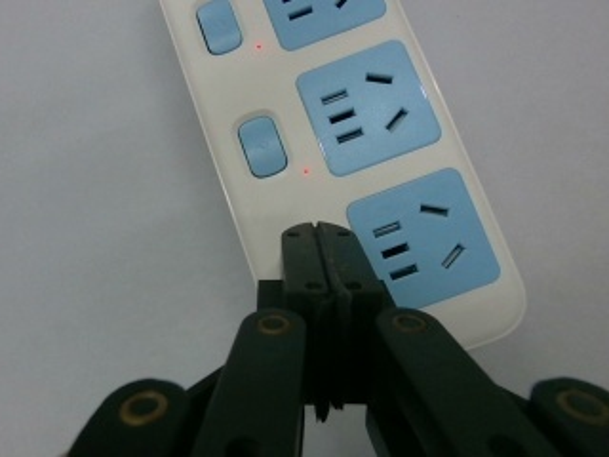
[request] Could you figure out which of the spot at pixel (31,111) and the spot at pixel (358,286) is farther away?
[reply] The spot at pixel (31,111)
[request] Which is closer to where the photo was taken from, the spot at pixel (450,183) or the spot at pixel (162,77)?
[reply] The spot at pixel (450,183)
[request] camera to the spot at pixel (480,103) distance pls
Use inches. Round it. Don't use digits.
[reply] Six inches
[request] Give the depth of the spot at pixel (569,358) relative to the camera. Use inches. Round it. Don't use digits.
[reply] Six inches
